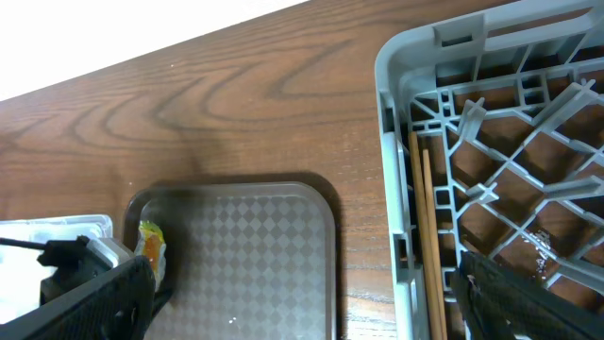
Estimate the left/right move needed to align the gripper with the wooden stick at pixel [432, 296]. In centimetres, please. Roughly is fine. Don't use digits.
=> Eleven centimetres right
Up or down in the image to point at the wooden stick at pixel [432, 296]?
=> Down
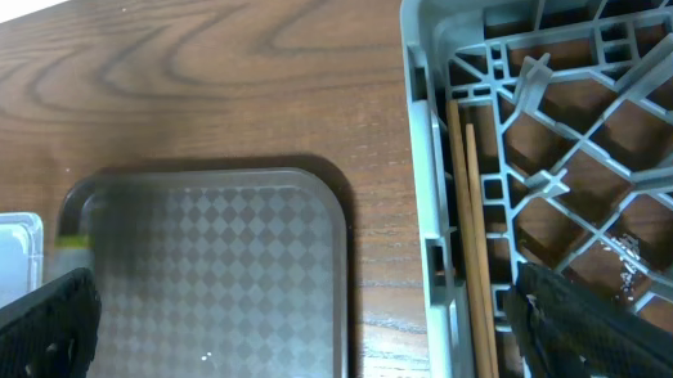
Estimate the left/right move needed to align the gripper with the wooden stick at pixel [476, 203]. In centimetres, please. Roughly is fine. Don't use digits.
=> Eleven centimetres right
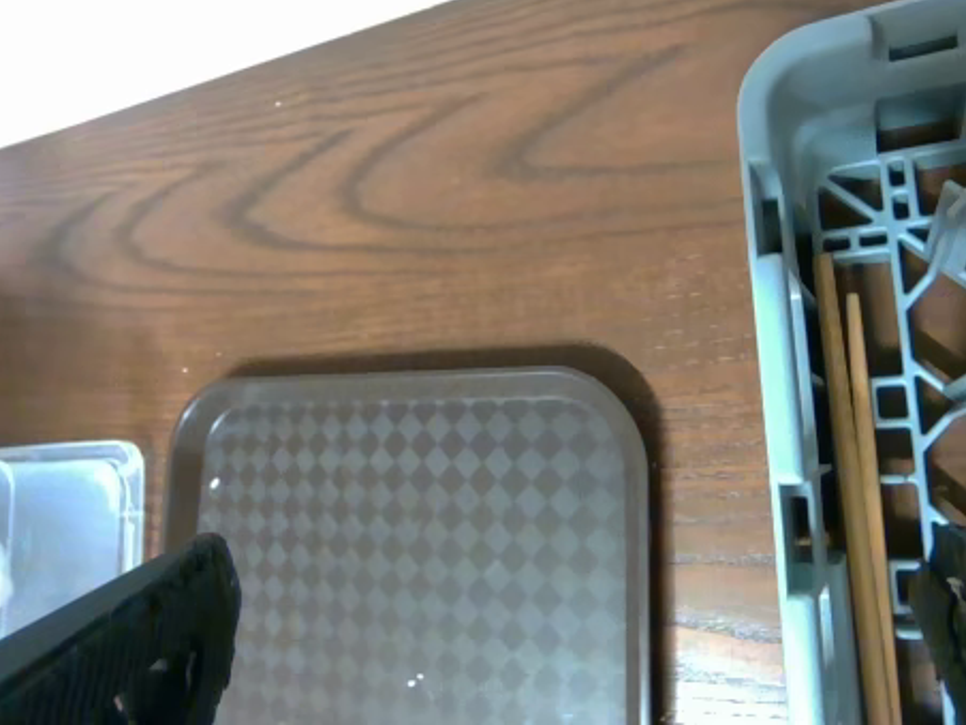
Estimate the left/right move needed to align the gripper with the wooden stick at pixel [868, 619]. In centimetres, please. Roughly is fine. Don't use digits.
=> Eleven centimetres right
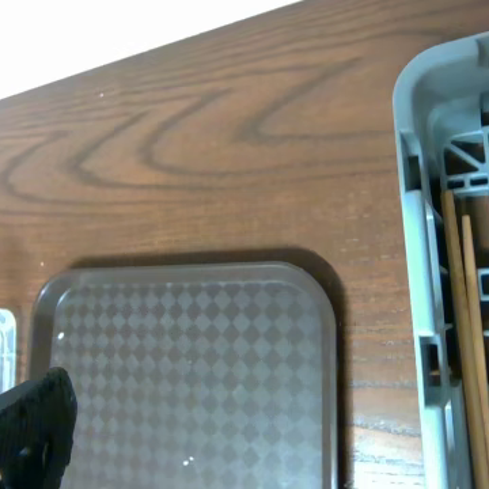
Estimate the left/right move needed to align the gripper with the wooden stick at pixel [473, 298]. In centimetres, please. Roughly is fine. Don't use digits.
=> Eleven centimetres right
